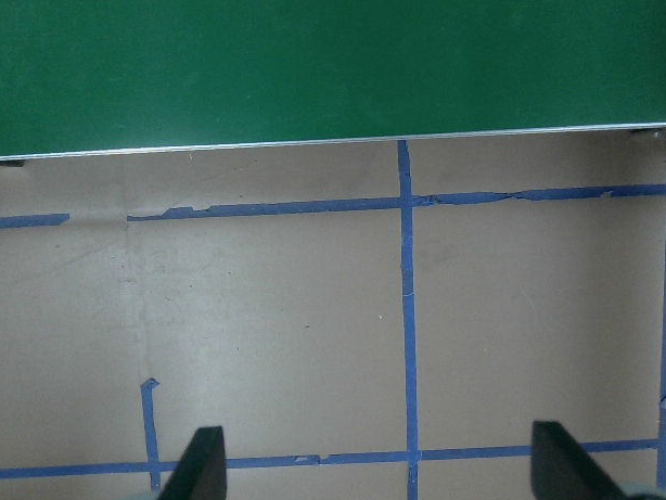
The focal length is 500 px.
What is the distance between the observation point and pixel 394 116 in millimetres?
366

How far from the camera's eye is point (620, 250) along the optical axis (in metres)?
0.451

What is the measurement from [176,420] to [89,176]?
0.782 ft

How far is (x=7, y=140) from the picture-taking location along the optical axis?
0.372m

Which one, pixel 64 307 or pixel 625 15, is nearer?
pixel 625 15

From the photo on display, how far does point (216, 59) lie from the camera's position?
365mm

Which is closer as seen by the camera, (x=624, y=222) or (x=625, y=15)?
(x=625, y=15)

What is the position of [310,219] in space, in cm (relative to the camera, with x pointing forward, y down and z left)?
(45.2, -2.7, 2.0)

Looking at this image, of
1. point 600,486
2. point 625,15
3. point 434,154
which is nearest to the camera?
point 600,486

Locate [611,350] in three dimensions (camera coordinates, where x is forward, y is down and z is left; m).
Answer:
(0.461, 0.094, -0.258)

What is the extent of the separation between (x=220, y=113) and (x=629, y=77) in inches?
11.82

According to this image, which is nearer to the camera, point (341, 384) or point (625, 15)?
point (625, 15)

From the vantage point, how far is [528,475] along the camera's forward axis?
47.6 centimetres

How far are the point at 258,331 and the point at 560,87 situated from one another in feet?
1.051

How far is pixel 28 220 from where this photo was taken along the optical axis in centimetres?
45.6

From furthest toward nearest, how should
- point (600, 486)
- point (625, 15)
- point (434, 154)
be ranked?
point (434, 154)
point (625, 15)
point (600, 486)

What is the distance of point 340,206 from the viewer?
0.450 metres

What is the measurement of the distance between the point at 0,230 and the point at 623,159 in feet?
1.847

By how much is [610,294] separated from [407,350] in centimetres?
19.3

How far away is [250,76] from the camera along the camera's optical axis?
1.199ft

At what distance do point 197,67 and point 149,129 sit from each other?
0.057m

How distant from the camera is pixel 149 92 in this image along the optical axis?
367mm

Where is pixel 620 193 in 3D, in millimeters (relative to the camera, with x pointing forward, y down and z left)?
(446, -51, -258)
